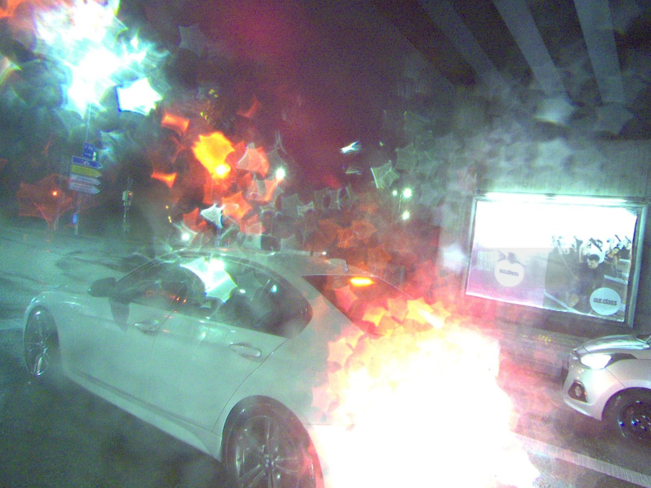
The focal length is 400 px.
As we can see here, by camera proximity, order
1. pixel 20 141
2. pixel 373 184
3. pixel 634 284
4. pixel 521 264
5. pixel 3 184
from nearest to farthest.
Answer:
pixel 634 284 < pixel 521 264 < pixel 373 184 < pixel 20 141 < pixel 3 184

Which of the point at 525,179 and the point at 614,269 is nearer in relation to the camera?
the point at 614,269

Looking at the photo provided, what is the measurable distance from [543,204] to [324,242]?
69.6 meters

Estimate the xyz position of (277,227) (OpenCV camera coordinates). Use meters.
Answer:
(-8.47, -2.87, 73.10)

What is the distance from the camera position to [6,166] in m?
53.7

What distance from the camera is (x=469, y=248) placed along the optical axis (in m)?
10.5

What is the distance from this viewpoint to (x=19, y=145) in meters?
47.6

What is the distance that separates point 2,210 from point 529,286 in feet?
170

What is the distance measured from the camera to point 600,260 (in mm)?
8915

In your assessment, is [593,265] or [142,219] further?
[142,219]

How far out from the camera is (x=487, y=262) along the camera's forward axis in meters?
10.3

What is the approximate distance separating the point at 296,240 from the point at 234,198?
198 ft

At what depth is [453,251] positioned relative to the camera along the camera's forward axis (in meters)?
10.9

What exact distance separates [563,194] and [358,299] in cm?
888

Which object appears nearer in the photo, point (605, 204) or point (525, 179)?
point (605, 204)

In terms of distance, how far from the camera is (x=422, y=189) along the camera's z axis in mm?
35714

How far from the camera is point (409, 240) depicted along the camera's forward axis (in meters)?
16.2

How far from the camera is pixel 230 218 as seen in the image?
12.8 metres

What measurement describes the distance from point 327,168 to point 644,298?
24.2m

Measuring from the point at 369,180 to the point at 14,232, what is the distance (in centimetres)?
2594

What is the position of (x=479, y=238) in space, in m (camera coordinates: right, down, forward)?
(4.10, -0.13, 10.47)

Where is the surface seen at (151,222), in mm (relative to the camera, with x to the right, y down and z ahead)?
(-20834, -2469, 50083)

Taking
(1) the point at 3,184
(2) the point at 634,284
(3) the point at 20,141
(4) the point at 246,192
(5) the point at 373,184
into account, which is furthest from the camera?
(1) the point at 3,184
